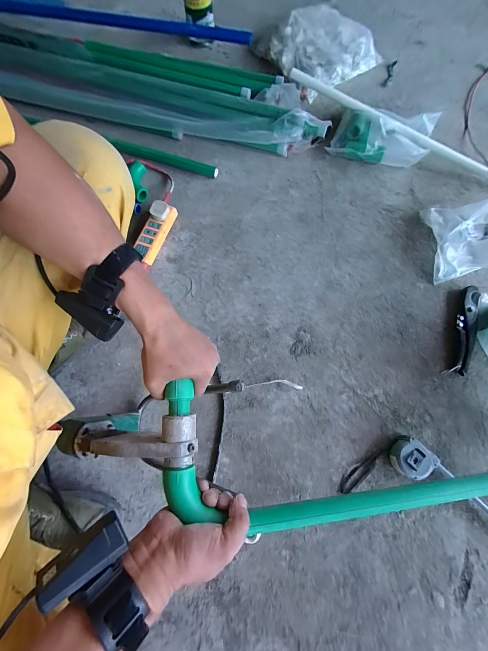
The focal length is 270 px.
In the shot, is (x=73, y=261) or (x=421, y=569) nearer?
(x=73, y=261)

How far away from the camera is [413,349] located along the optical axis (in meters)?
0.556

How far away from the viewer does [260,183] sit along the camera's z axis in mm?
681

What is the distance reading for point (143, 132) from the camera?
2.449 ft

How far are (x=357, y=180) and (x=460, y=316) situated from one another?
0.391m

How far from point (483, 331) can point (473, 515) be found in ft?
1.089

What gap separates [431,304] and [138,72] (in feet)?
3.040

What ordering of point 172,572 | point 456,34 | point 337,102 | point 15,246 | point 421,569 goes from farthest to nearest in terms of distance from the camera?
1. point 456,34
2. point 337,102
3. point 421,569
4. point 15,246
5. point 172,572

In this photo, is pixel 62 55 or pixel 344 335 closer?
pixel 344 335

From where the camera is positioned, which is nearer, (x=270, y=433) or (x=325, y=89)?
(x=270, y=433)

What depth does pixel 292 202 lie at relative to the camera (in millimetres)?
664

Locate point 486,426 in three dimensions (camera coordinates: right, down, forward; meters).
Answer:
(0.454, 0.189, 0.510)

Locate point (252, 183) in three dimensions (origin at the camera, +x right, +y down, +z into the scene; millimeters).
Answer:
(20, -356, 685)

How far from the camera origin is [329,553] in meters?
0.467

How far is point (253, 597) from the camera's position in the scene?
45.4 cm

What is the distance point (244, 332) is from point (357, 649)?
1.767 ft

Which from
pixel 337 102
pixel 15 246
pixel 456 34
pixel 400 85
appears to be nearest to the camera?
pixel 15 246

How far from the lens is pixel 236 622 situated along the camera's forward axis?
44.0 cm

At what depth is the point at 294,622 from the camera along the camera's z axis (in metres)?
0.439

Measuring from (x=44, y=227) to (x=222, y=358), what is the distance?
1.235 feet

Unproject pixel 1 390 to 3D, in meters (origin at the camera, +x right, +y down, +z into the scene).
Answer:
(-0.176, 0.047, 0.198)

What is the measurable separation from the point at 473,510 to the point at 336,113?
917mm

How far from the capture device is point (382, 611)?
17.52 inches
